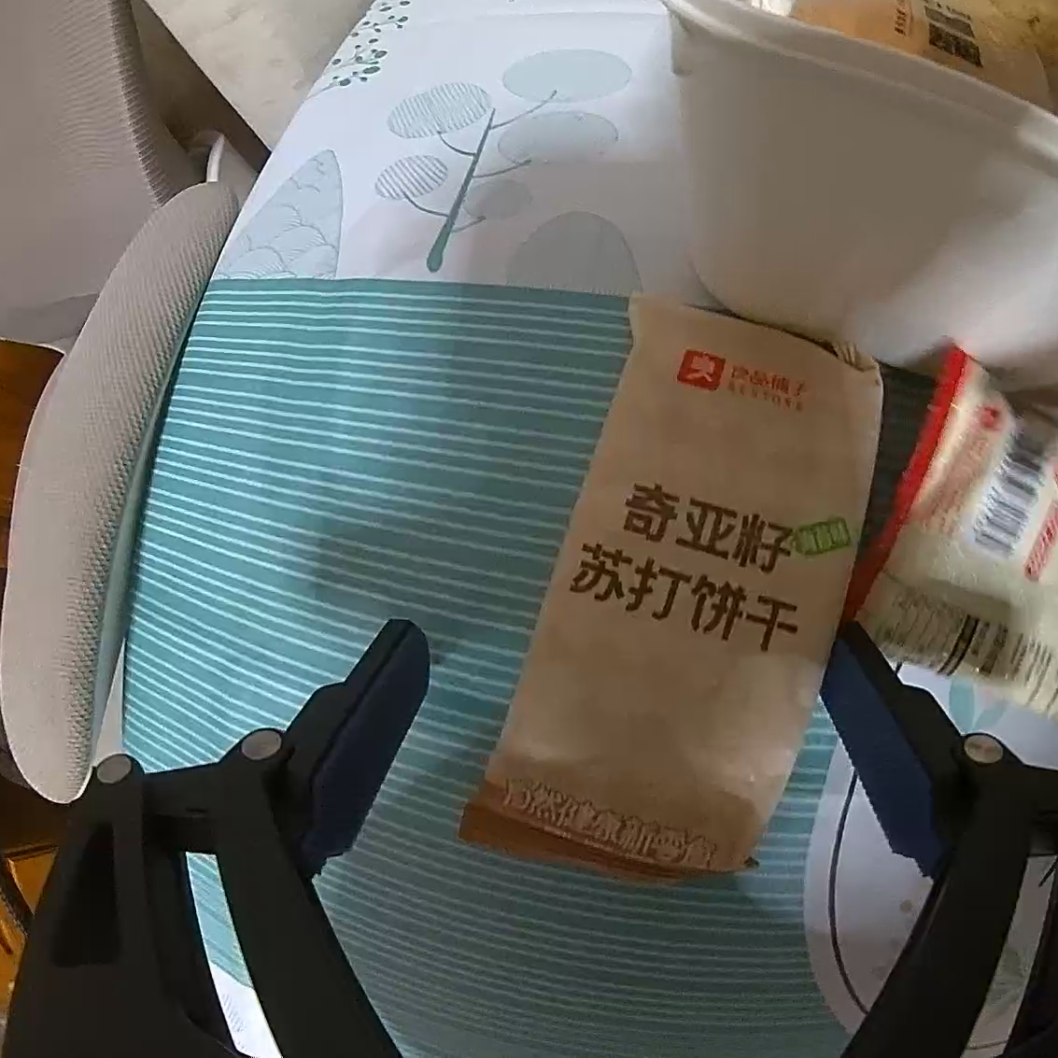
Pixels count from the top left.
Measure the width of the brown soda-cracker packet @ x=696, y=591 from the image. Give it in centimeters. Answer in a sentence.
To fit around the brown soda-cracker packet @ x=696, y=591, the fingers should spread 5.7 cm.

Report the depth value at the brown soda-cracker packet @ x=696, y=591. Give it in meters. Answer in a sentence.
The brown soda-cracker packet @ x=696, y=591 sits 0.108 m from the camera.

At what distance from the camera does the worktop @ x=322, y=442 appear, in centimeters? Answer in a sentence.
The worktop @ x=322, y=442 is at a depth of 12.3 cm.

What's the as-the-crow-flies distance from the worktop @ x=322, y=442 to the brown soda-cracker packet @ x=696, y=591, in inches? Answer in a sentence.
The direct distance between the worktop @ x=322, y=442 and the brown soda-cracker packet @ x=696, y=591 works out to 3.6 in.

